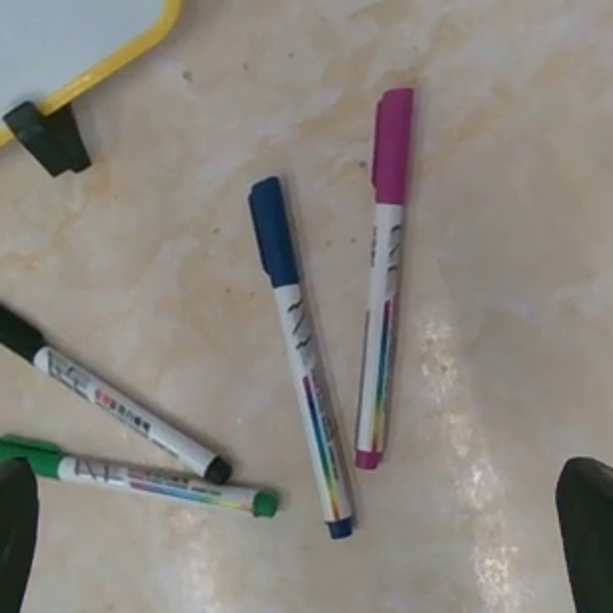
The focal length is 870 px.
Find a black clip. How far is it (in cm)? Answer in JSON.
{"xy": [47, 135], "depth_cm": 34.4}
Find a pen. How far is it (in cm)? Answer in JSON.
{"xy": [275, 247], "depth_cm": 33.4}
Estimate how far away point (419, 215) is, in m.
0.325
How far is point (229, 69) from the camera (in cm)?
34.5
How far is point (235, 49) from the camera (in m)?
0.344
